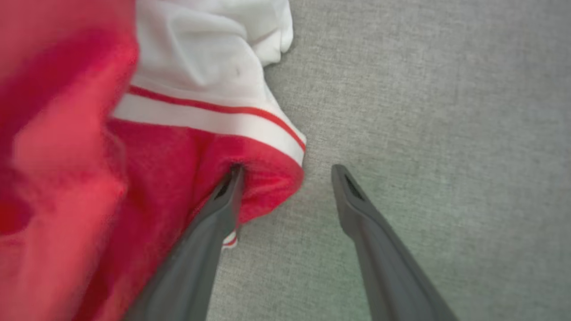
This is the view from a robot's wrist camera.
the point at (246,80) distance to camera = 10.5cm.
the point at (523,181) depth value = 10.3cm.
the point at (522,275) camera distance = 10.0cm.
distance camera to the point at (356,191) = 8.8cm.
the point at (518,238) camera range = 10.1cm.
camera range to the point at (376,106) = 11.5cm.
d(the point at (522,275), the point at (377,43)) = 14.1cm.
